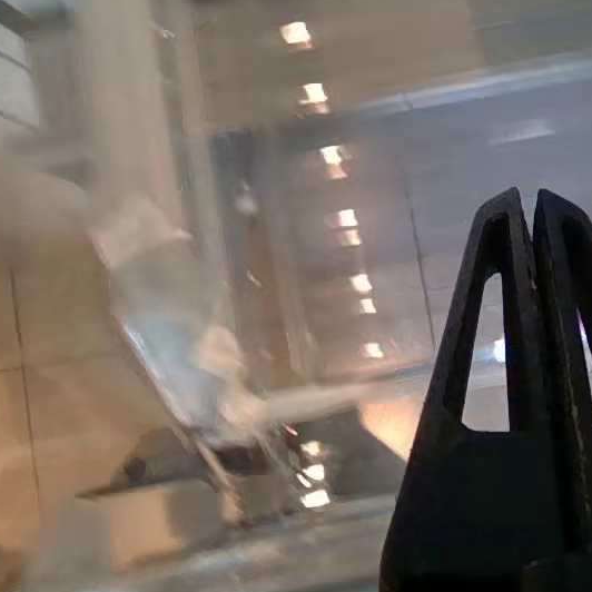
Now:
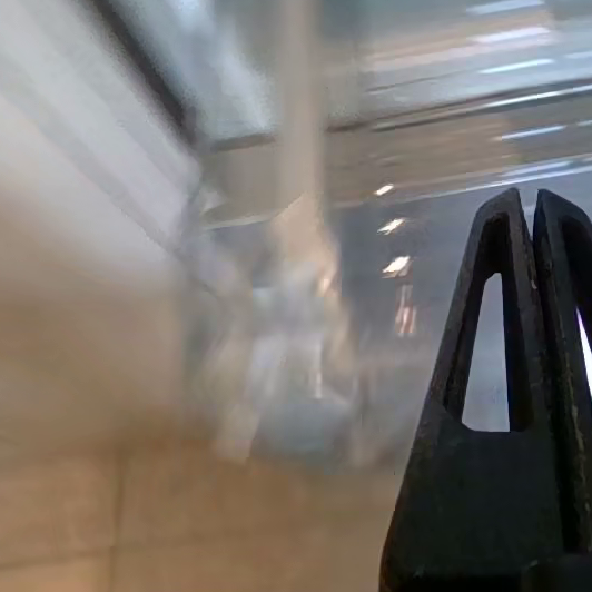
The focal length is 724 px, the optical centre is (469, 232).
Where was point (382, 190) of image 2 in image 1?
[277, 98]
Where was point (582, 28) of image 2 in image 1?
out of view
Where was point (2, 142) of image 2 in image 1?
out of view
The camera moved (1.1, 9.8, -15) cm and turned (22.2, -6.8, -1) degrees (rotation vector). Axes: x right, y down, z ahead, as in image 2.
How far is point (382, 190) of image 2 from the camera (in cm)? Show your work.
Match in image 1: (277, 98)
Lens distortion: small
Without the rotation = (277, 98) rotated by (-22.2, 6.8, 1) degrees = (367, 380)
Disparity in y = 380 - 190 = 190 px
Pixels from centre = 380 - 232 = 148 px
Depth = (focal length * move down - pixels from centre * move ahead) / disparity = (724 * 9.8 - 148 * (-15)) / 190 = (7095.2 - (-2220)) / 190 = 9315.2 / 190 = 49.0 cm
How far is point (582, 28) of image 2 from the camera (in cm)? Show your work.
Match in image 1: out of view, so can't triangulate
Estimated depth ~ 48.7 cm
